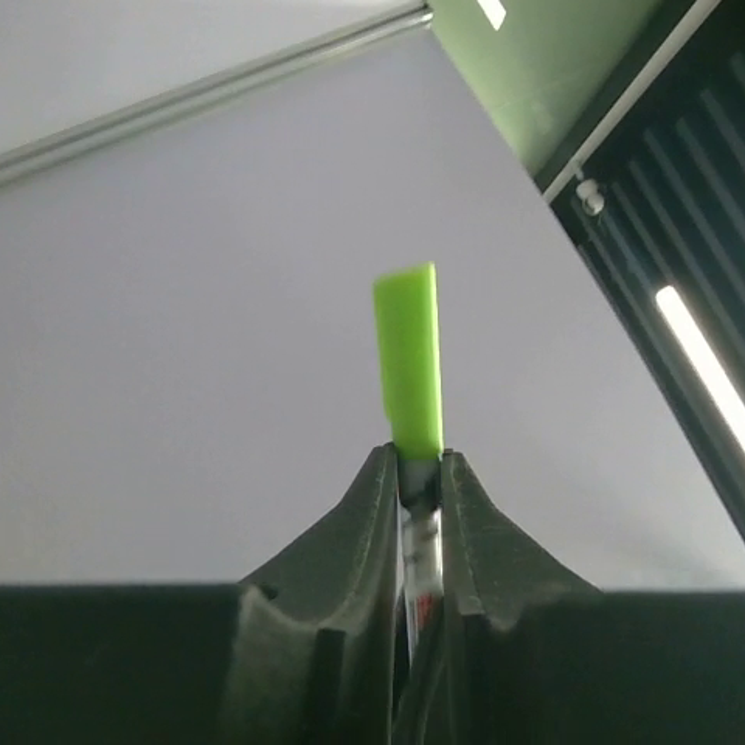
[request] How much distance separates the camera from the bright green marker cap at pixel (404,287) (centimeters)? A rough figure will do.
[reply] ~13 cm.
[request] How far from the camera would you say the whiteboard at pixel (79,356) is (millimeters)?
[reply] ~829 mm.
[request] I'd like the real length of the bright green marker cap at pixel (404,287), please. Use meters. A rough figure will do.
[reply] ~0.04 m.
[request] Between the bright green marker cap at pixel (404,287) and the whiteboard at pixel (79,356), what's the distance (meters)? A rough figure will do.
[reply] ~0.82 m.
